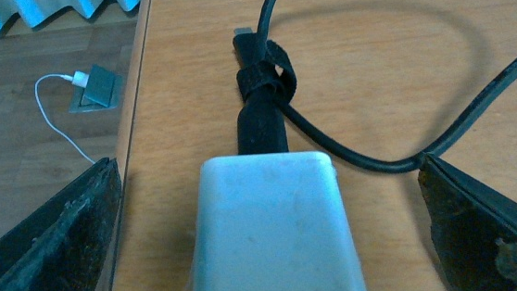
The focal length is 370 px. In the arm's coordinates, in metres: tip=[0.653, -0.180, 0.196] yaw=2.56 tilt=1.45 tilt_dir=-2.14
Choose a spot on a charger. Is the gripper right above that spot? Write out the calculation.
Charger: pixel (275, 237)
Spot straight below the gripper: (259, 176)
Error right in the image ≈ 0.003 m
Error up in the image ≈ -0.019 m
Image right, in the arm's axes = (cos(yaw), sin(yaw)) = (cos(2.56), sin(2.56)) = (-0.836, 0.549)
Image up, in the arm's axes = (-sin(yaw), cos(yaw)) = (-0.549, -0.836)
Move = error right * image right + error up * image up = 0.003 * (-0.836, 0.549) + (-0.019) * (-0.549, -0.836) = (0.008, 0.018) m
Target = tip + move = (0.653, -0.180) + (0.008, 0.018) = (0.661, -0.162) m
Distance to move = sqrt(0.008^2 + 0.018^2) = 0.01970 m
Lined up (within 0.02 m)? 0.01970 < 0.02, so yes
